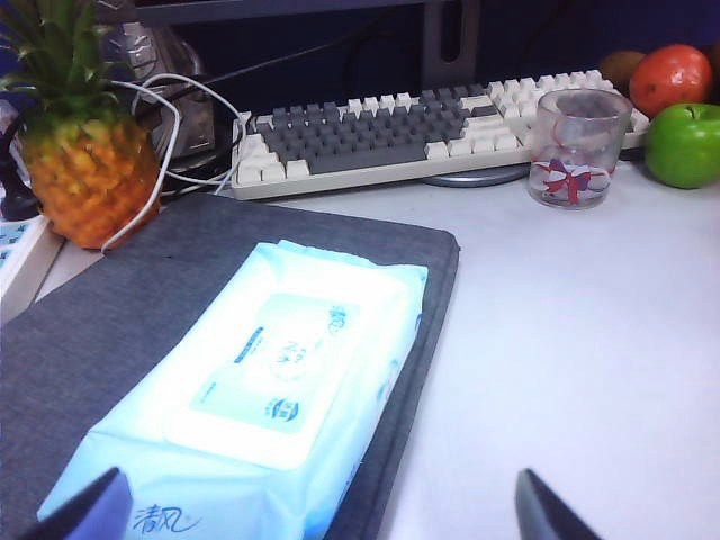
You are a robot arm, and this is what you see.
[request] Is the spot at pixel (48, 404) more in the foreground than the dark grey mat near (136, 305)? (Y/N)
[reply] Y
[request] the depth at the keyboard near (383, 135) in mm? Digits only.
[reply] 537
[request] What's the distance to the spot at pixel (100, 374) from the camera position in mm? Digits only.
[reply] 319
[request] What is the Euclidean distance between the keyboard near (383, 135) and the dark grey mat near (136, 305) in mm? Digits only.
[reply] 300
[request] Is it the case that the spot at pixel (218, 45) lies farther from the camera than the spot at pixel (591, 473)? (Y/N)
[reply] Y
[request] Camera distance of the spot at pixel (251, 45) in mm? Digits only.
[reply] 576
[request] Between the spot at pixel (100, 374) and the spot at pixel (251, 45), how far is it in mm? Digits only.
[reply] 410
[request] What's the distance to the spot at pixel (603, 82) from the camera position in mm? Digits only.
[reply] 592
